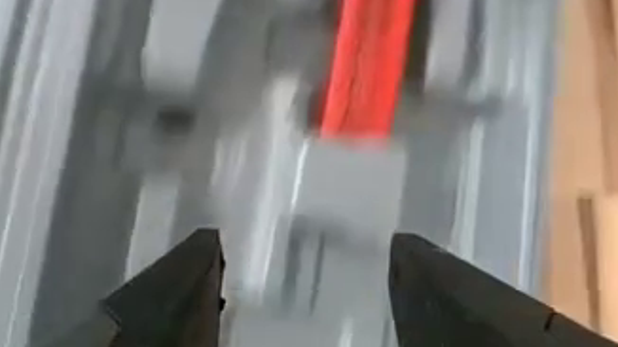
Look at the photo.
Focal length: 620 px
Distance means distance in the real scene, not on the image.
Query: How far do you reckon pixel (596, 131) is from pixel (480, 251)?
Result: Approximately 5.9 cm.
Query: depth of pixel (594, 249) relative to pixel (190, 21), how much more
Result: Approximately 3.8 cm.
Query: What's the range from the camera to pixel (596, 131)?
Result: Approximately 19.7 cm.
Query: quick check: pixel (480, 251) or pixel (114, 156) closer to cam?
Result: Pixel (114, 156).
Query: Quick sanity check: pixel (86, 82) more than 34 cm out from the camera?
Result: No.
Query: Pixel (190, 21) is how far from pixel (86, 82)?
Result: Approximately 3.1 cm.
